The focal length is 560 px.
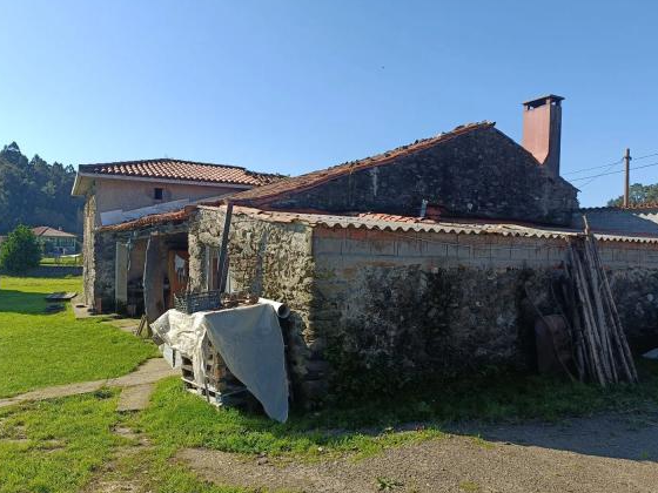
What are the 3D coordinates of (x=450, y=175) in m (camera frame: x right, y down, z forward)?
(2.57, -1.50, 11.87)

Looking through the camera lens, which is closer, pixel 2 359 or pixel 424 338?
pixel 424 338

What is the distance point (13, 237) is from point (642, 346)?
37.0 metres

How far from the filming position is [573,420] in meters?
6.36

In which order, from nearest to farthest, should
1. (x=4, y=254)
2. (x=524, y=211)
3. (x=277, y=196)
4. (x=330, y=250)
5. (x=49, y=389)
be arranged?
(x=330, y=250)
(x=49, y=389)
(x=277, y=196)
(x=524, y=211)
(x=4, y=254)

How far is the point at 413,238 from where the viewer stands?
699 centimetres

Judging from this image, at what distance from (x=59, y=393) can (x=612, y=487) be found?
22.0 feet

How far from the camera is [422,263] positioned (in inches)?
279

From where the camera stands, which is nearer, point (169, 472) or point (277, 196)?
point (169, 472)

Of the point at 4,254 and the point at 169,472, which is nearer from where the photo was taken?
the point at 169,472

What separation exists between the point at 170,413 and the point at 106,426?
0.70 metres

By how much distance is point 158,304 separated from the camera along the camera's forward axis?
1179cm

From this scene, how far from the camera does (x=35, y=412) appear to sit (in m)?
6.65

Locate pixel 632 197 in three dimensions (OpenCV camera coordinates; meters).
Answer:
(32.16, -5.16, 59.68)

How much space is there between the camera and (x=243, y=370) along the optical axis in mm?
6288

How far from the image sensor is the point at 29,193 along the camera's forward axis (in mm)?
76902

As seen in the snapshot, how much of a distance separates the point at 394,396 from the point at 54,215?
82.2 m

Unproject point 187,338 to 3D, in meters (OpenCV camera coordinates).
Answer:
(-1.75, 1.14, 6.90)

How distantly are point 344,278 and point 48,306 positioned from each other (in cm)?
1558

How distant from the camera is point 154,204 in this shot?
56.5ft

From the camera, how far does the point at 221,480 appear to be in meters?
4.65

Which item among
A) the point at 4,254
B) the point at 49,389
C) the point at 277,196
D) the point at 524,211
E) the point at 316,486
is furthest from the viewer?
the point at 4,254

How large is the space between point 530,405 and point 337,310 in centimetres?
256
